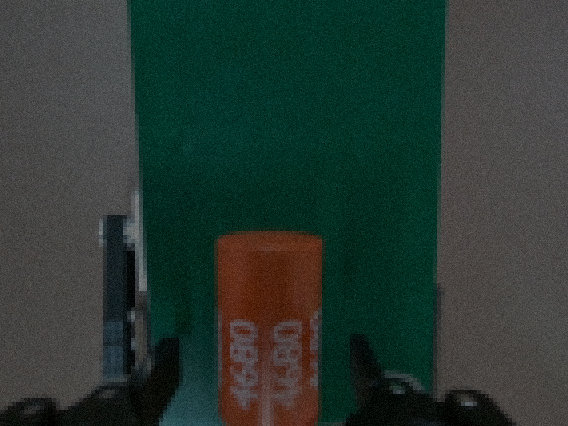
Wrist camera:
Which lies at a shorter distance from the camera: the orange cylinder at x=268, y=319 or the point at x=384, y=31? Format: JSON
{"result": "orange cylinder at x=268, y=319"}

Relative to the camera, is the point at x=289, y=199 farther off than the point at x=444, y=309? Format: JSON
{"result": false}

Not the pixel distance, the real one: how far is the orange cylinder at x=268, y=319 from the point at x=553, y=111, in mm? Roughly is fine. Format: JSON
{"result_mm": 292}

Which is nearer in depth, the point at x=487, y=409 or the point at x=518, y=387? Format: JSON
{"result": "point at x=487, y=409"}

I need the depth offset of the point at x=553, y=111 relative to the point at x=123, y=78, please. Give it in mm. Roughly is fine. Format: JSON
{"result_mm": 61}

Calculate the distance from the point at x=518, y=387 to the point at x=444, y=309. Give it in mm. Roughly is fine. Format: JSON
{"result_mm": 106}

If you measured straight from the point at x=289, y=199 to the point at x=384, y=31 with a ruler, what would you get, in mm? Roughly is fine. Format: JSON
{"result_mm": 93}

